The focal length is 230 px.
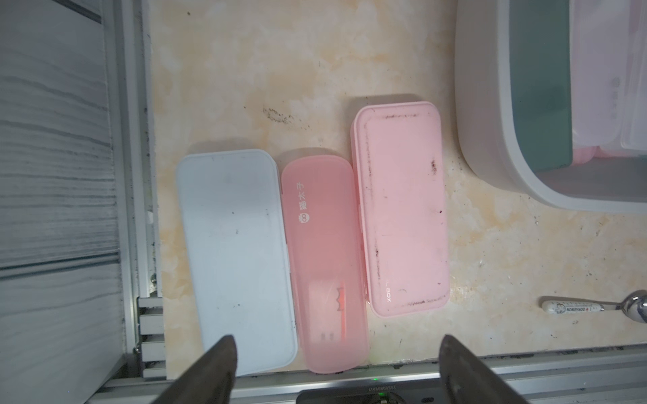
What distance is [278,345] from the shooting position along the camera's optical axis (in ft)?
0.758

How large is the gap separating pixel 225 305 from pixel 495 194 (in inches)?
12.55

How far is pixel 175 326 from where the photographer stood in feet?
0.794

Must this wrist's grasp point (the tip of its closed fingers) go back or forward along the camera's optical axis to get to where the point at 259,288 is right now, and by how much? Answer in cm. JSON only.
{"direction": "forward", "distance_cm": 12.7}

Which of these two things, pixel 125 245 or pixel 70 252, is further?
pixel 125 245

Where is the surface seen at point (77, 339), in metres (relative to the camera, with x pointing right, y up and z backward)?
(-0.250, -0.117, -0.222)

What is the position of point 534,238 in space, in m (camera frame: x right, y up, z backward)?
(0.251, -0.030, -0.278)

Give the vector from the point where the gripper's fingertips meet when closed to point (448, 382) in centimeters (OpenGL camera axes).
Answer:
(4.3, -0.8, 1.3)

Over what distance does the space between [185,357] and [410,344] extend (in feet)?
0.839

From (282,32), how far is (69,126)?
0.721 ft

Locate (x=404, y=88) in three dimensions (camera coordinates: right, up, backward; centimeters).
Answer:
(8.1, 12.7, -24.6)

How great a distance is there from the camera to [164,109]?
0.224 m

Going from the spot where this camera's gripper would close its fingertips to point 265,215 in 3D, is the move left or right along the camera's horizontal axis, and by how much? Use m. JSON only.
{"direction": "left", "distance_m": 0.062}

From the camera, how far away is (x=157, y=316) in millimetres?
250

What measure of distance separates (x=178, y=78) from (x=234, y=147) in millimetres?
80

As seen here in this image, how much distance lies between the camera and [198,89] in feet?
0.739

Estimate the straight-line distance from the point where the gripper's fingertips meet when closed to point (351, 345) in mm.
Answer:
178

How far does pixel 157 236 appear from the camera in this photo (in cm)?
23.7

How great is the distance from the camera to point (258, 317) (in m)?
0.224

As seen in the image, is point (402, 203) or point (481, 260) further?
point (481, 260)

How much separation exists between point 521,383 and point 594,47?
366 mm

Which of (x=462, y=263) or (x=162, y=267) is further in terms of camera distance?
(x=462, y=263)

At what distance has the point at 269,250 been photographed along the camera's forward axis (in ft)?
0.724

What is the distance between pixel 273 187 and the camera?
0.215 m

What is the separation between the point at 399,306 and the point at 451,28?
11.24 inches
